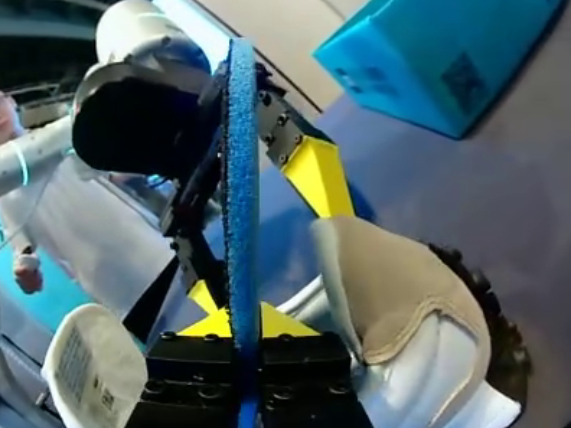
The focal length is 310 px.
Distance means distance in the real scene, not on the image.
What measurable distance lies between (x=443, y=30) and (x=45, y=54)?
6360mm

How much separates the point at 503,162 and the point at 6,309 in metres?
2.681

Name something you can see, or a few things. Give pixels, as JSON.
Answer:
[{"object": "insole", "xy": [242, 199]}]

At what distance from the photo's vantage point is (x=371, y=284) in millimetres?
82

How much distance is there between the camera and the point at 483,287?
3.56 inches

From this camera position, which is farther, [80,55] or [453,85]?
[80,55]

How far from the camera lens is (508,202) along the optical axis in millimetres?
169

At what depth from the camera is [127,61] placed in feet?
0.631

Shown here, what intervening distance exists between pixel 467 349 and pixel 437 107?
240 millimetres

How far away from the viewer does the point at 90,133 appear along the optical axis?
5.68 inches

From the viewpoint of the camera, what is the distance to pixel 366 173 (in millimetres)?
368

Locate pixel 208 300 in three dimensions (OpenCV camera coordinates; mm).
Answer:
(-45, 52, 172)

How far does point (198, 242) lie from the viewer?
19.3 cm

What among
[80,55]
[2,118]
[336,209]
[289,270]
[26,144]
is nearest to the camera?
[336,209]

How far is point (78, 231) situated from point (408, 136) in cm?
88.2

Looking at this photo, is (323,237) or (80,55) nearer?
(323,237)

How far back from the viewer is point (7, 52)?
2845 millimetres

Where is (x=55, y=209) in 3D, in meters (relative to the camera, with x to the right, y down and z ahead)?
(-0.679, -0.001, 0.716)
